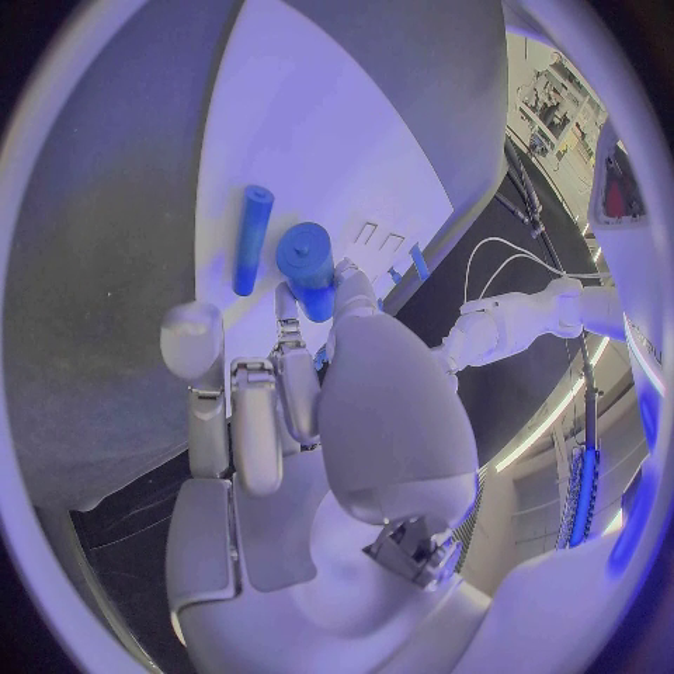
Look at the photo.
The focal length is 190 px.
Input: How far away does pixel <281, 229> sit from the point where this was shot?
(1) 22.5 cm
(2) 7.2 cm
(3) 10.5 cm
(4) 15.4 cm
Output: (3) 10.5 cm
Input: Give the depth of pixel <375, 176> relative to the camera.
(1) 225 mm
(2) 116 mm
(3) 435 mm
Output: (2) 116 mm
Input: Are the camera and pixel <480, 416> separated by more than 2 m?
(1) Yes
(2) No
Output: (2) No
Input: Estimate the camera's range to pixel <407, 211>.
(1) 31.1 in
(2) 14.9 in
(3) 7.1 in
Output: (3) 7.1 in
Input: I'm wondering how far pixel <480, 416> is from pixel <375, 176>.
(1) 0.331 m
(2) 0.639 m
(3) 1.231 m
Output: (3) 1.231 m
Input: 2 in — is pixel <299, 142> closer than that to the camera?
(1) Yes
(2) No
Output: (2) No
